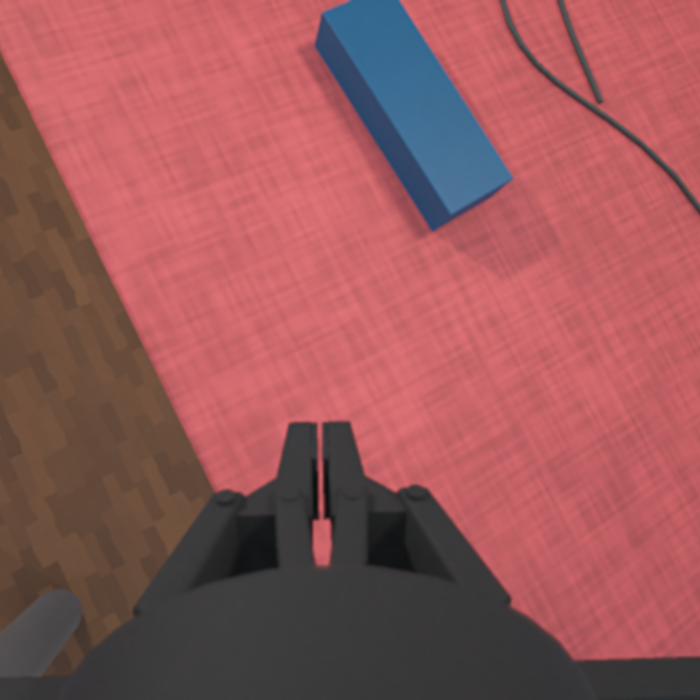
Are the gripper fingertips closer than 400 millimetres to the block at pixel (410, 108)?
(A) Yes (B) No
A
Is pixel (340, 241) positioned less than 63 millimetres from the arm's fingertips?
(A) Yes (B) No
B
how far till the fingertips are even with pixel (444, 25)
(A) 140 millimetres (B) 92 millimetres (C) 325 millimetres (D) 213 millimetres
D
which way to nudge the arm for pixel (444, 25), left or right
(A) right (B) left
A
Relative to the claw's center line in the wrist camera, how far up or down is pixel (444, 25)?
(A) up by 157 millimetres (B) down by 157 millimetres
A
